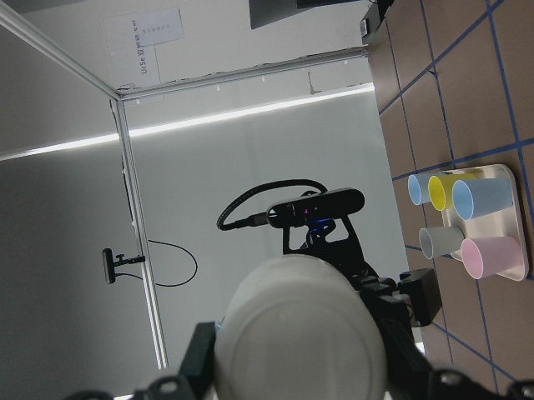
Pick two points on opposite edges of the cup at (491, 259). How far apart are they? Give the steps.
Real span ≈ 6.7 cm
Edge pixels: (490, 238), (493, 274)
Span in the image = sqrt((493 - 490)^2 + (274 - 238)^2) = 36 px
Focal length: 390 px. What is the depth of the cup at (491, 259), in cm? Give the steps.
Distance from the camera = focal length * real span / span in the image = 390 * 6.7 / 36 = 72.6 cm
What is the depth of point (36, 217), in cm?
237.7
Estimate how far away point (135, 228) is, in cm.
131.8
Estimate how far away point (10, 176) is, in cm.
239.2
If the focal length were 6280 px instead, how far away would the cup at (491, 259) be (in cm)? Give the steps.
Distance from the camera = focal length * real span / span in the image = 6280 * 6.7 / 36 = 1168.8 cm
